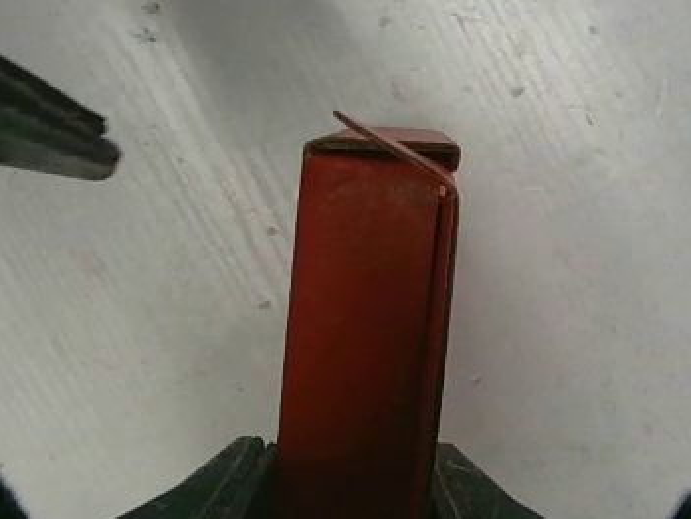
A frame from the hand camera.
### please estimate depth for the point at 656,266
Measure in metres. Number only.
0.20

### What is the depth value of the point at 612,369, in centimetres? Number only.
21

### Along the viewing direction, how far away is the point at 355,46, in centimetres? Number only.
20

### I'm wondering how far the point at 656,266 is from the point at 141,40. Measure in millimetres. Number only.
150

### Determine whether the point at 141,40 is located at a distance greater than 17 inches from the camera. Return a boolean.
False

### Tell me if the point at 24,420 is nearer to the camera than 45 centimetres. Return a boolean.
True

